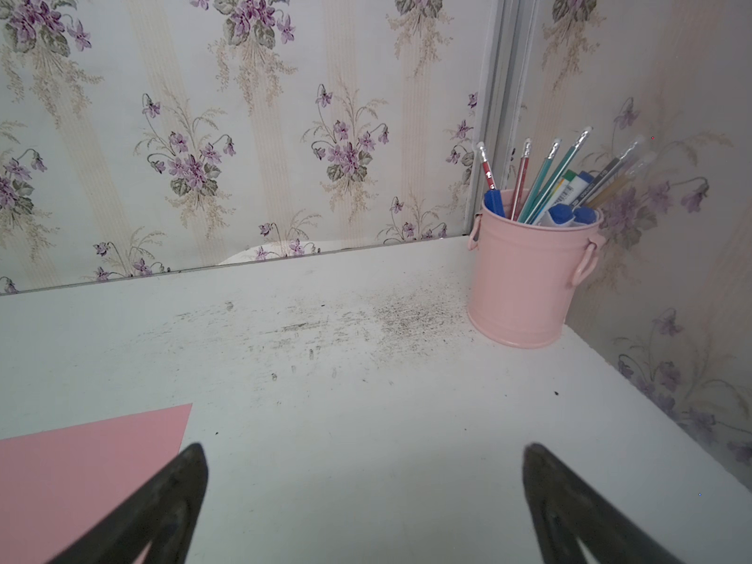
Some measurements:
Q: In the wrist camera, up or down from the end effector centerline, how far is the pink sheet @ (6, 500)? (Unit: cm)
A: down 12.9
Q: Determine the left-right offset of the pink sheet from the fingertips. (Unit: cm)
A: left 23.6
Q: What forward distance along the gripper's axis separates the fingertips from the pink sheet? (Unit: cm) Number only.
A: 6.3
